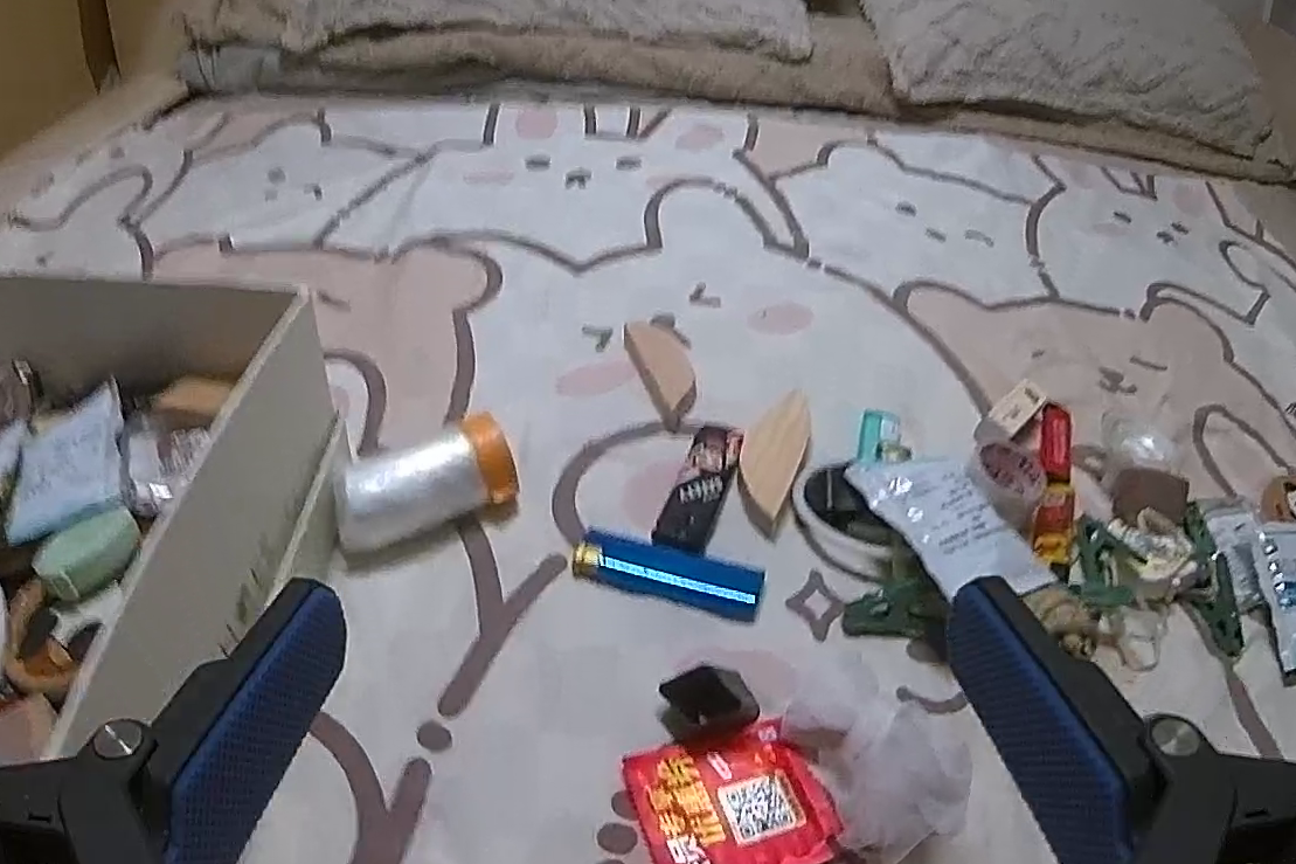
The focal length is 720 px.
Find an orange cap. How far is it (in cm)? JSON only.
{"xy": [492, 460], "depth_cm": 32.5}
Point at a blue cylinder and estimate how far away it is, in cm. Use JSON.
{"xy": [669, 572], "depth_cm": 30.2}
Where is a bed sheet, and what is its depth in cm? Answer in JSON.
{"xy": [766, 233], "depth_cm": 55.5}
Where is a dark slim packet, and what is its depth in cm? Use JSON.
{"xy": [701, 484], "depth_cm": 34.3}
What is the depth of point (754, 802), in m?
0.223
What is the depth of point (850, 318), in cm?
47.1
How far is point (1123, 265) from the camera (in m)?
0.550
